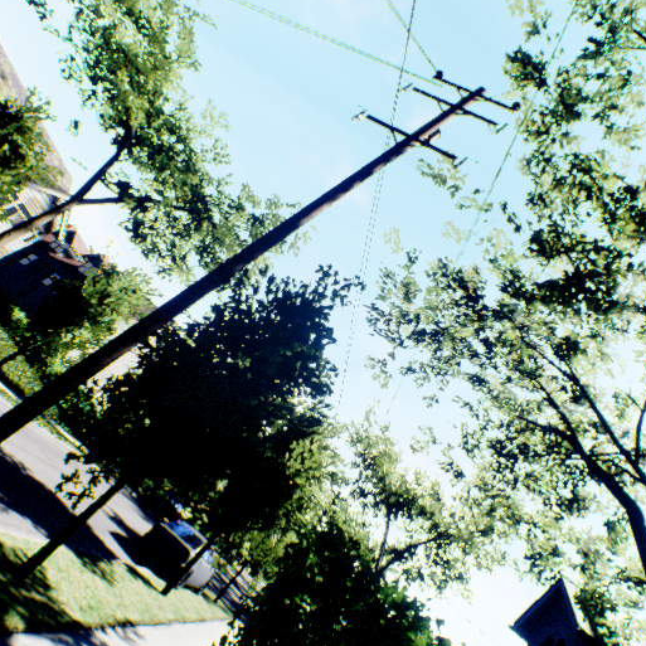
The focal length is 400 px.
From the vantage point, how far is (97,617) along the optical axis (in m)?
6.61

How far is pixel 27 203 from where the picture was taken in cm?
2883

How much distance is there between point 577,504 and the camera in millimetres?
9458

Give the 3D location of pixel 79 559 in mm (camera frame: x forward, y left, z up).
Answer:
(8173, 4871, -4781)

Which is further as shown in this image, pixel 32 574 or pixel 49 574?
pixel 49 574

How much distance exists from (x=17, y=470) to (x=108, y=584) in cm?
399

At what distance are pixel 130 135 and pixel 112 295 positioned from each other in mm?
10993

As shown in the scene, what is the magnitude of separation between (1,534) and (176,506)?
90.9 ft

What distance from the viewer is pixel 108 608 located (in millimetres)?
7296

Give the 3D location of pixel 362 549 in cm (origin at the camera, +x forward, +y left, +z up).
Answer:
(4873, -491, -2811)

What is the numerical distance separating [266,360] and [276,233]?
2803mm

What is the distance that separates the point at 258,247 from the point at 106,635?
654 cm

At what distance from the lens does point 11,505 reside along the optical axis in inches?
315

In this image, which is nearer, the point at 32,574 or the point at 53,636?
the point at 53,636

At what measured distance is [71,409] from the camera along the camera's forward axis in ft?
92.2

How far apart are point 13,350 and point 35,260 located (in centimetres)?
1900

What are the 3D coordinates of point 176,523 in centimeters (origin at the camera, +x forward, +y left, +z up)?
(1457, 525, -726)

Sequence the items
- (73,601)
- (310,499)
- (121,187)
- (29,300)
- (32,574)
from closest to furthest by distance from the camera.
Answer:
(32,574) < (73,601) < (310,499) < (121,187) < (29,300)

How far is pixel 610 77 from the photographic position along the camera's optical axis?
696 cm

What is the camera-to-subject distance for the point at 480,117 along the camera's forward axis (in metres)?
8.29

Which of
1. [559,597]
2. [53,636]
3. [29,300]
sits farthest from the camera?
[29,300]

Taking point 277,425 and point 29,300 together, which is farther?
point 29,300

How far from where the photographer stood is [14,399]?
56.6 feet
